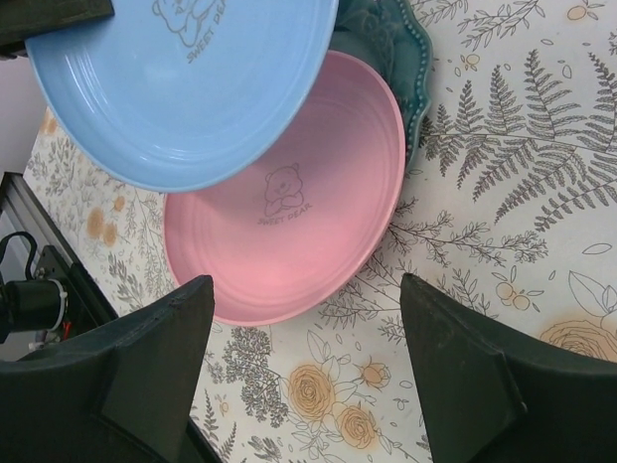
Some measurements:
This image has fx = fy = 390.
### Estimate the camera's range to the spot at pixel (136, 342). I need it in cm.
8.4 centimetres.

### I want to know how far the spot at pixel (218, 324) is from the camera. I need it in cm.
34.5 centimetres.

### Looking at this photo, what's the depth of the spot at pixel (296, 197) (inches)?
10.9 inches.

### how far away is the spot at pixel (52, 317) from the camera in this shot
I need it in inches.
18.6 inches.

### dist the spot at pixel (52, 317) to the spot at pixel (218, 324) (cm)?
26.7 centimetres.

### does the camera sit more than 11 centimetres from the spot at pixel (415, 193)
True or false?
True.

